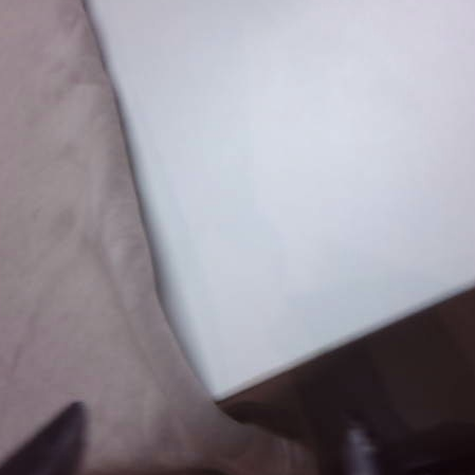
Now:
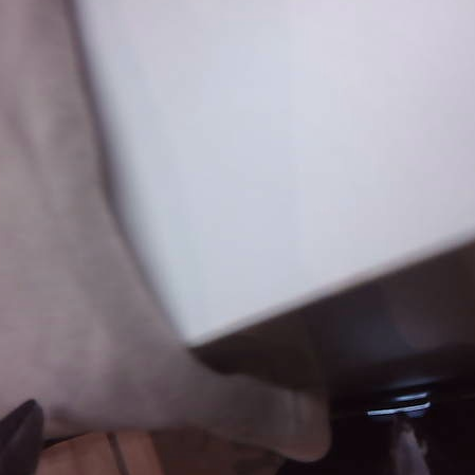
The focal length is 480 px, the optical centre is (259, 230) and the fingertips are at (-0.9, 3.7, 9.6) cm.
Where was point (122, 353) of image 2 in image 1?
[166, 406]
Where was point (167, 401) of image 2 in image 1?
[200, 442]
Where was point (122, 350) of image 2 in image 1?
[166, 405]
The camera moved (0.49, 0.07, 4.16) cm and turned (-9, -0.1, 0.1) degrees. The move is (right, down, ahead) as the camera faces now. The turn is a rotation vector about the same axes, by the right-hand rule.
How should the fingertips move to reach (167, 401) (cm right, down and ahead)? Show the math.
Match in image 1: (200, 442)
Lens distortion: small
Without the rotation = (200, 442) rotated by (9, 0.1, -0.1) degrees = (204, 357)
Shift in y = 357 − 401 = -44 px
Pixels from centre = 357 − 230 = 127 px
Depth = (focal length × move down − pixels from centre × move ahead) ÷ shift = (480 × 0.07 − 127 × 4.16) ÷ (-44) = (33.6 − 528.32) ÷ (-44) = -494.72 ÷ (-44) = 11.2 cm
Right of the camera = (x − centre x) × depth ÷ focal length = (167 − 259) × 11.2 ÷ 480 = -2.1 cm
Down from the camera = (y − centre y) × depth ÷ focal length = (401 − 230) × 11.2 ÷ 480 = 4.0 cm
From the fingertips = (right, down, depth) − fingertips = (-2.1, 4.0, 11.2) − (-0.9, 3.7, 9.6) = (-1.2, 0.3, 1.6) cm
Is that point where the fingertips would close? maybe
